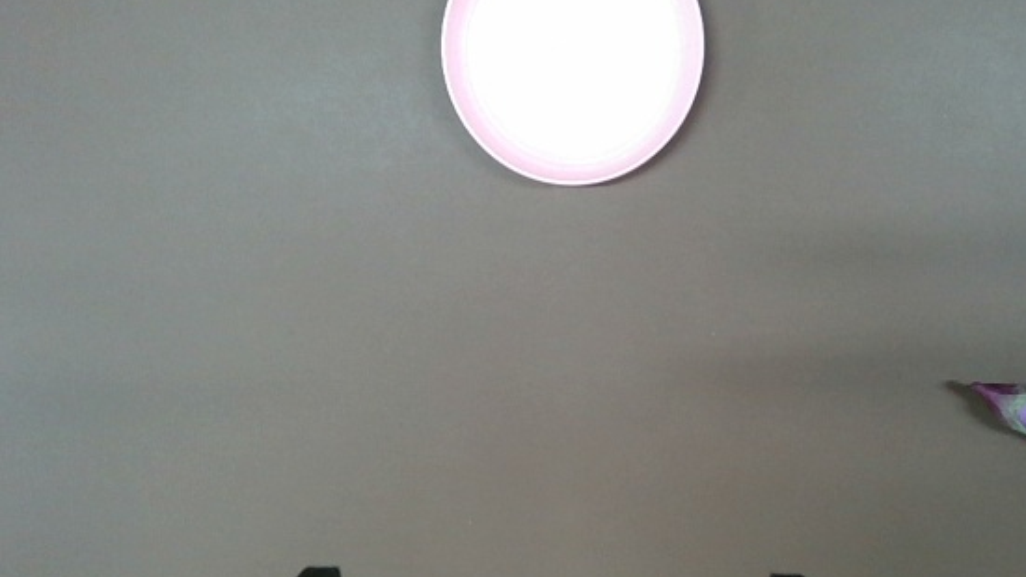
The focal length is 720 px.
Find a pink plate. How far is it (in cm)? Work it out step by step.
Position in the image: (572, 26)
Edge pixels: (442, 45), (702, 45)
Span in the image = 702 - 442 = 260 px
True span ≈ 19.6 cm
Depth = focal length * true span / span in the image = 720 * 19.6 / 260 = 54.3 cm
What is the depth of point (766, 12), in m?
0.55
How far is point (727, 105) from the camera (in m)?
0.57
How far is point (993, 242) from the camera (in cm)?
58.2
